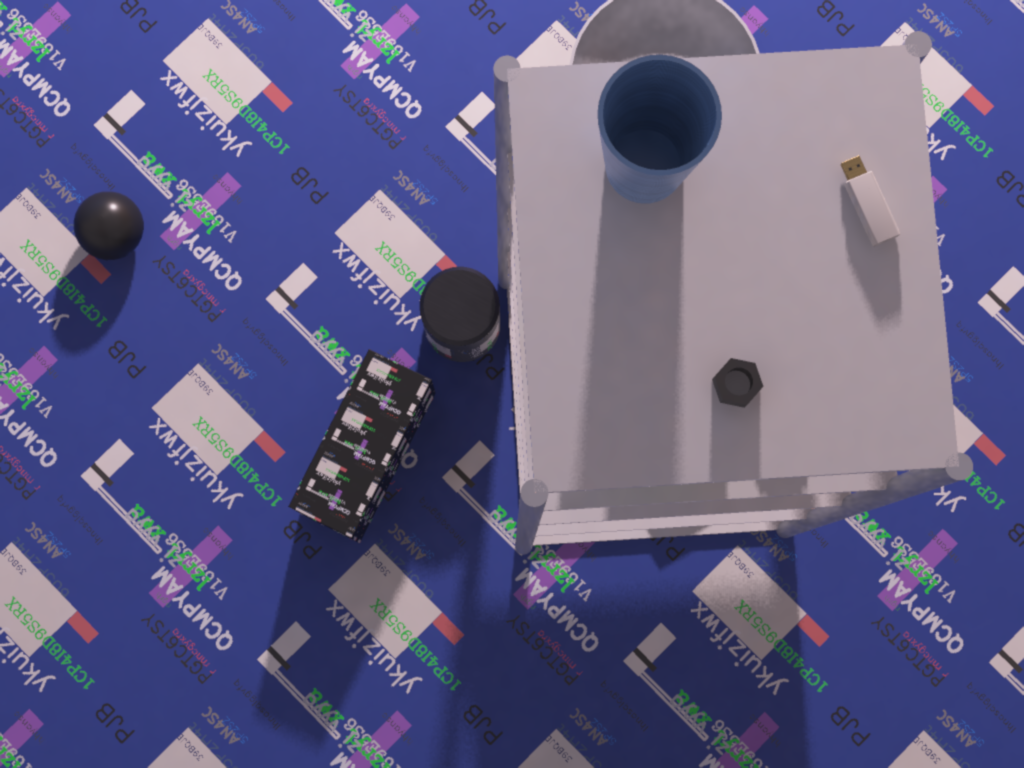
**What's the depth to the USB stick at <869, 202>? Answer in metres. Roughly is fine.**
~1.1 m

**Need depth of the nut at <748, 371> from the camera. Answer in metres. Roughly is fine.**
~1.1 m

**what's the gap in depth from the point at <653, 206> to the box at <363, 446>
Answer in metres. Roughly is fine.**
~0.6 m

